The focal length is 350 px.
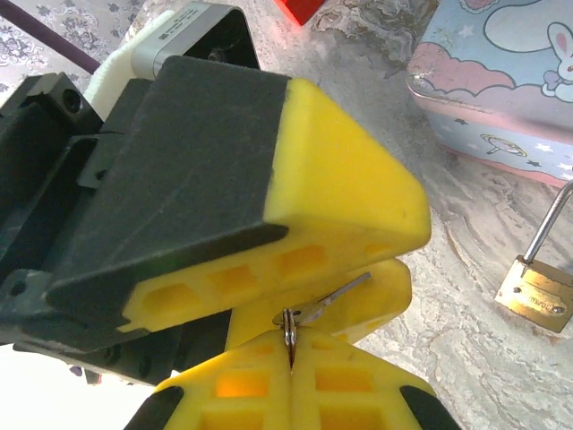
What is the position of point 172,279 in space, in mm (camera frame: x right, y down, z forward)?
(-20, 12, 62)

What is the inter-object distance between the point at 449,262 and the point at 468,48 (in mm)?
114

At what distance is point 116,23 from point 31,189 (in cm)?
50.0

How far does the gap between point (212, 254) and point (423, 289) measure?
17.8cm

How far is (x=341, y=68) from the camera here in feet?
0.899

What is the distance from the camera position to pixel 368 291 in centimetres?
11.3

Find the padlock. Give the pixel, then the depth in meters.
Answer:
(534, 300), 0.164 meters

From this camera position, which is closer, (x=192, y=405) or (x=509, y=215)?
(x=192, y=405)

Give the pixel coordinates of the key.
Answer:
[333,294]

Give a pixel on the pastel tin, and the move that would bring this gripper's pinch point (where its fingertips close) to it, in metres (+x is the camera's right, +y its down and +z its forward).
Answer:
[501, 81], offset (0.085, -0.089, 0.046)

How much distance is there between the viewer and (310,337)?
85 mm

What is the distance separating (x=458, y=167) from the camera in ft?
0.695

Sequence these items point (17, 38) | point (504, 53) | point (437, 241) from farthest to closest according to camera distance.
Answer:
point (17, 38), point (437, 241), point (504, 53)

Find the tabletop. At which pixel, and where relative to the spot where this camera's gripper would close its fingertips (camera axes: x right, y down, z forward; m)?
[466, 377], offset (0.094, 0.052, 0.092)

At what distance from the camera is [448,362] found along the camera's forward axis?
0.191 meters

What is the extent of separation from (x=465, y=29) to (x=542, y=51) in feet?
0.108

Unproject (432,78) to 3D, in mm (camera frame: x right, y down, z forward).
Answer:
(65, -61, 155)

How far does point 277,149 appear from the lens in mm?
63

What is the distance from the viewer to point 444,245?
20.6 cm

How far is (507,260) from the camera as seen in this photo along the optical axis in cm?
18.8

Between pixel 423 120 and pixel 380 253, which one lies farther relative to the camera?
pixel 423 120
